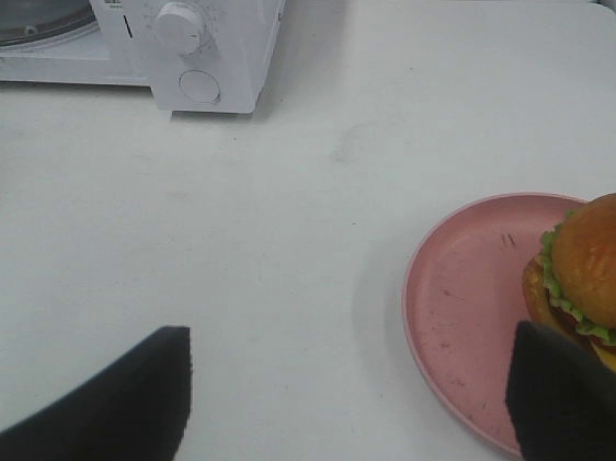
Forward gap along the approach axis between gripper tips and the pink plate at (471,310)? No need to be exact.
Looking down the gripper's axis, the fingertips are behind the pink plate at (471,310) by 249 mm.

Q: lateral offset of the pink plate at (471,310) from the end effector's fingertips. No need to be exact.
The side offset from the fingertips to the pink plate at (471,310) works out to 93 mm to the right.

